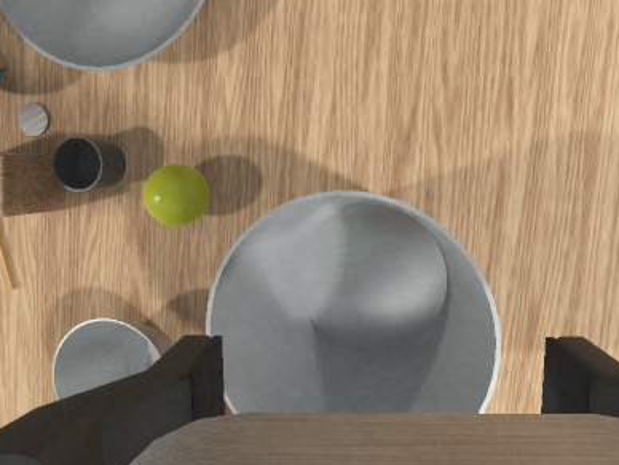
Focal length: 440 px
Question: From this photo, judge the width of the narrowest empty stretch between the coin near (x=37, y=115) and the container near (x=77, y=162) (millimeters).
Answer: ~38 millimeters

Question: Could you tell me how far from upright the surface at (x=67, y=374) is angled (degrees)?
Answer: ~23°

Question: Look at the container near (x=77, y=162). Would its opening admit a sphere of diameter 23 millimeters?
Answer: yep

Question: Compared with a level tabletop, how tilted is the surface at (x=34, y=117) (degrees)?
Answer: ~0°

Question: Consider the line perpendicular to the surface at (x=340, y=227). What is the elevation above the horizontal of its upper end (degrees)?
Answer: ~90°

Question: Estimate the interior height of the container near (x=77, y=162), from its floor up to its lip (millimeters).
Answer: ~22 millimeters

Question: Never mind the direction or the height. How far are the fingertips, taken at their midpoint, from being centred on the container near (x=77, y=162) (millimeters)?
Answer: ~232 millimeters

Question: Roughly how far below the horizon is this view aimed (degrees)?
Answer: ~74°

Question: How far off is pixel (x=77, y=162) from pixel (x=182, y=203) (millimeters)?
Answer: ~108 millimeters

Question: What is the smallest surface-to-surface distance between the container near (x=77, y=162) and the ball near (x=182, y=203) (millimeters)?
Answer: ~33 millimeters

